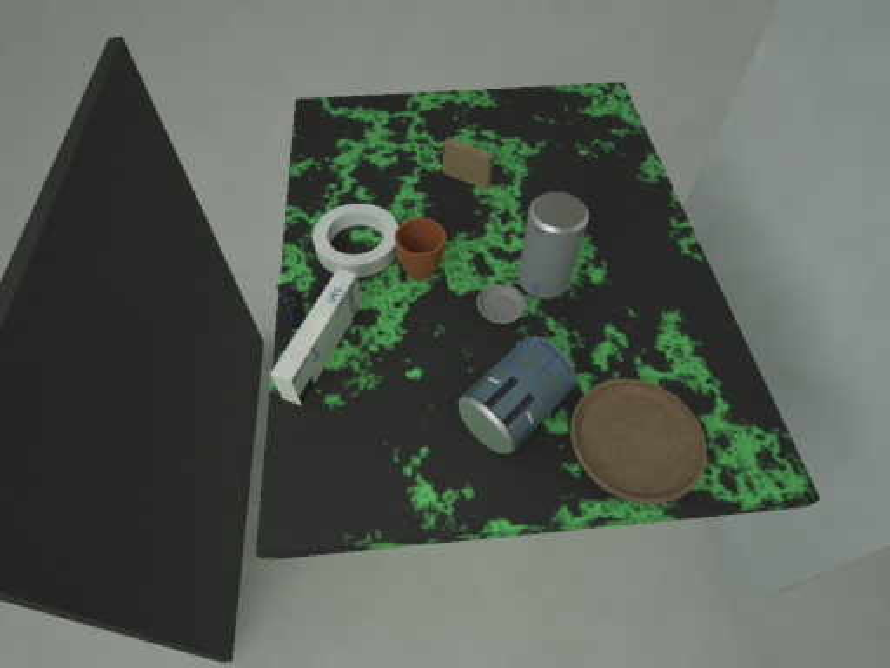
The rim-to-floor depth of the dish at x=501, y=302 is 0.009 m.
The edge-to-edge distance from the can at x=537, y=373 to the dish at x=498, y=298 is 0.052 m.
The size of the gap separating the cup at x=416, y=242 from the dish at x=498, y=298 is 0.063 m.
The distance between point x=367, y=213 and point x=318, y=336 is 0.225 m.
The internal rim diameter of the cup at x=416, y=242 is 0.056 m.
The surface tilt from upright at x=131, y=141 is 0°.
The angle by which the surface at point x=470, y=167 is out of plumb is 0°.
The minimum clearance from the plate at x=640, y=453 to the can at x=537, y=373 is 0.016 m.
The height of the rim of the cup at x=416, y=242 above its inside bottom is 0.055 m.
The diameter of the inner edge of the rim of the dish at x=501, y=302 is 0.055 m.
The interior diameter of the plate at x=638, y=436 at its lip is 0.130 m.
